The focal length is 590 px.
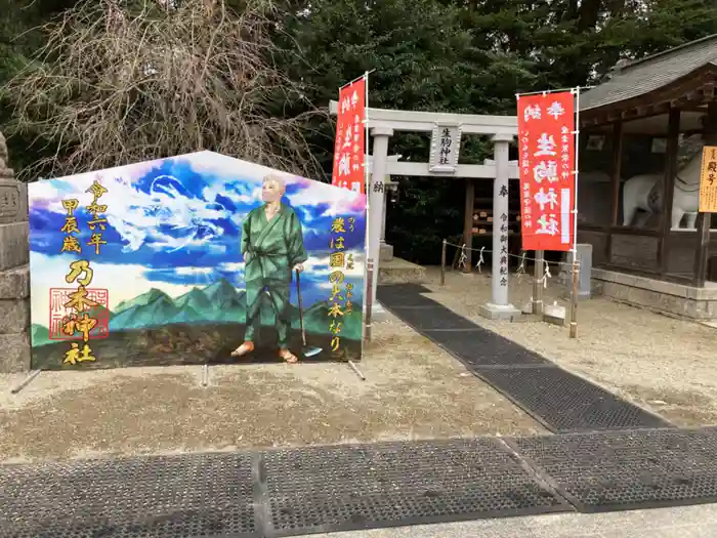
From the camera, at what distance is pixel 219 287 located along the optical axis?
548 centimetres

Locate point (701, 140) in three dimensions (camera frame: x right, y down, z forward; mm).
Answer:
(5375, -2008, 9219)

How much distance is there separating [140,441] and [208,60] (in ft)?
21.2

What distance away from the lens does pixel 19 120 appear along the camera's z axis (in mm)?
8859

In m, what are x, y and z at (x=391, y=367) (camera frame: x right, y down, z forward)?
(0.33, 0.98, 5.84)

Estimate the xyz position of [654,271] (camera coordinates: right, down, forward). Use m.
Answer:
(4.75, 0.03, 9.44)

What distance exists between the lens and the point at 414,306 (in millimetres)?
9336

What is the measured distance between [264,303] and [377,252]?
8.15 ft

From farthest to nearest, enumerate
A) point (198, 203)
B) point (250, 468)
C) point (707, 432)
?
point (198, 203) → point (707, 432) → point (250, 468)

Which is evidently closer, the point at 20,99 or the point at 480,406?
the point at 480,406

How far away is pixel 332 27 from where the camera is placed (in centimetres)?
1184

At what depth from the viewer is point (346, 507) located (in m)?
3.13

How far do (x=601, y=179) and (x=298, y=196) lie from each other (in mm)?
7653

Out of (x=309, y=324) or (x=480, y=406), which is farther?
(x=309, y=324)

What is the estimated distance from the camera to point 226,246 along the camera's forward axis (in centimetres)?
545

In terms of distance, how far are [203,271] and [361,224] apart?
157cm

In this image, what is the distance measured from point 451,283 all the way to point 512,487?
8.81 metres

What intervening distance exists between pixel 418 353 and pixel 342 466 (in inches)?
118

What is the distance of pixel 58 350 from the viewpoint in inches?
205

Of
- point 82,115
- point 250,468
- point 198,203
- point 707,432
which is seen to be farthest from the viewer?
point 82,115

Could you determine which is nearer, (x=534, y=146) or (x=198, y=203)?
(x=198, y=203)

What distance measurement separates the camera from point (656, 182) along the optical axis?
9.96m

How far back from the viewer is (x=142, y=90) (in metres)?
8.59
